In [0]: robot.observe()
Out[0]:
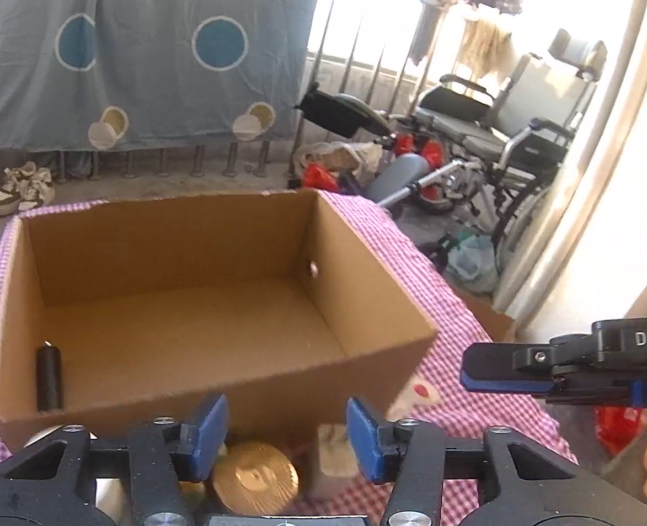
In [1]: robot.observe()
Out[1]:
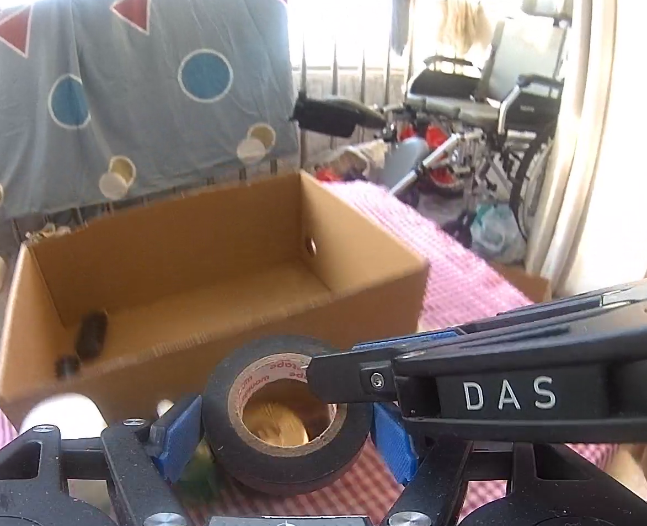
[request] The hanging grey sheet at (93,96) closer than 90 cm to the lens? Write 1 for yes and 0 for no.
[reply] 0
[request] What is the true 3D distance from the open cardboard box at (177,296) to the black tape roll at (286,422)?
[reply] 22.7 cm
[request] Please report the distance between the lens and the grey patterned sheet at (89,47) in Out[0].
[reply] 109.8 cm
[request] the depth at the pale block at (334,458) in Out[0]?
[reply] 25.8 cm
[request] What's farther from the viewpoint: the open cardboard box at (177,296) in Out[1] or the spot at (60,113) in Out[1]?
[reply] the spot at (60,113) in Out[1]
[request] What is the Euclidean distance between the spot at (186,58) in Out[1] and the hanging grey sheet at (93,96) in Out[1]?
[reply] 36.2 cm
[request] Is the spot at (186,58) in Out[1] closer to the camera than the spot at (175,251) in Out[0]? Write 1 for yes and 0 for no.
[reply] 0
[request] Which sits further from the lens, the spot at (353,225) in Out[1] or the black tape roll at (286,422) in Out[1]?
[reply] the spot at (353,225) in Out[1]
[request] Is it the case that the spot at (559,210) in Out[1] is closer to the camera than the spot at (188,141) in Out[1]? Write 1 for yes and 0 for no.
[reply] 1
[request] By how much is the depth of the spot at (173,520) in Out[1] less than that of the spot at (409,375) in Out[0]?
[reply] 25.9 cm
